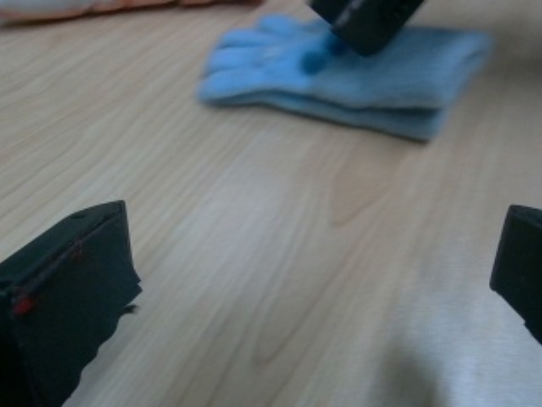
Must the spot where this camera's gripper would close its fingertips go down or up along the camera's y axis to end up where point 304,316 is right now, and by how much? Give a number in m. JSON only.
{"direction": "down", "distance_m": 0.029}

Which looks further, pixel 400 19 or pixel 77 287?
pixel 400 19

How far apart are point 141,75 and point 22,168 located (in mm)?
85

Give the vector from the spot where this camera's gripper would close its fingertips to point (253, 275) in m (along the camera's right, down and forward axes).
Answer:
(-0.018, 0.018, 0.017)

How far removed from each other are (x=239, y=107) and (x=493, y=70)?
0.15m

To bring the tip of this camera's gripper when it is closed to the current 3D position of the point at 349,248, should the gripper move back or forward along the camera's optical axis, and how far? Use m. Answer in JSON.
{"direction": "forward", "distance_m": 0.024}

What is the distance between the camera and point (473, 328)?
0.12 meters

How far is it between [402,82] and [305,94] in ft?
0.15

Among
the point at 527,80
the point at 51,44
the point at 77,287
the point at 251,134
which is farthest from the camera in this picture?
the point at 51,44

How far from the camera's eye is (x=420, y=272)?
0.13 metres

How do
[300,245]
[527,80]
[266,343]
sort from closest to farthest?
[266,343], [300,245], [527,80]

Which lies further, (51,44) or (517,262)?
(51,44)

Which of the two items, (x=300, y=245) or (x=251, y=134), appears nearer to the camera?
(x=300, y=245)

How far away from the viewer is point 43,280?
59 mm

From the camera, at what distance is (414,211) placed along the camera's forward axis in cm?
14.8

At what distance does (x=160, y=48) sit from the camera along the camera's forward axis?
235 millimetres

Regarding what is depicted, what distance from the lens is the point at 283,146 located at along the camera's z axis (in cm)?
17.4

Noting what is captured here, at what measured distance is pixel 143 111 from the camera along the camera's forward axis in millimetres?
193

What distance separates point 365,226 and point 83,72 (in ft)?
0.61

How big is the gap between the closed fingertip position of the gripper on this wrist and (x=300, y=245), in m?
0.03

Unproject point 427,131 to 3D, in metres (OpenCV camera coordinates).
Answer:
(0.073, -0.034, 0.170)

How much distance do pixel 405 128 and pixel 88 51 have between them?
0.651 ft

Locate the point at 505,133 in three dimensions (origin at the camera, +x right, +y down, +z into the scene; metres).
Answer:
(0.117, -0.035, 0.179)

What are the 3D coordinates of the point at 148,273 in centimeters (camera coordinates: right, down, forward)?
(-4.4, 2.5, 13.1)

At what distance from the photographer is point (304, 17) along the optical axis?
0.844 feet

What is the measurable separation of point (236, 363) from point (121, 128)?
130mm

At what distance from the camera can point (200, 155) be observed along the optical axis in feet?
0.56
